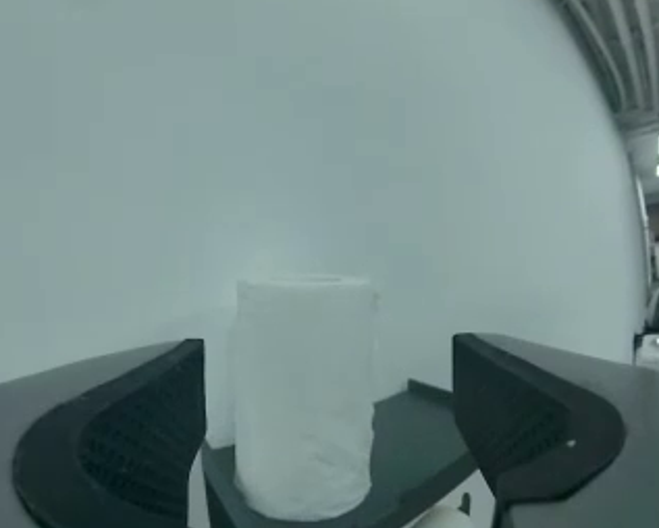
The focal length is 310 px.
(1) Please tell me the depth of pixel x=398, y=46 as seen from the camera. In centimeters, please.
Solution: About 26.2 cm from the camera.
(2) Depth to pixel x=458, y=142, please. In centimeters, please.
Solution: 31.8 cm or so.
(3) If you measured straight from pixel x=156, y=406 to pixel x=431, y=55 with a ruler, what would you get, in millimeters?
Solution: It's about 390 mm.
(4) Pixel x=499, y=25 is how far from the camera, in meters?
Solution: Close to 0.474 m.
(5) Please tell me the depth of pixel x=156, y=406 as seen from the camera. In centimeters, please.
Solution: That's 6.4 cm.
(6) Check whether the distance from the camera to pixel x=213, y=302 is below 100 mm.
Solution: No.
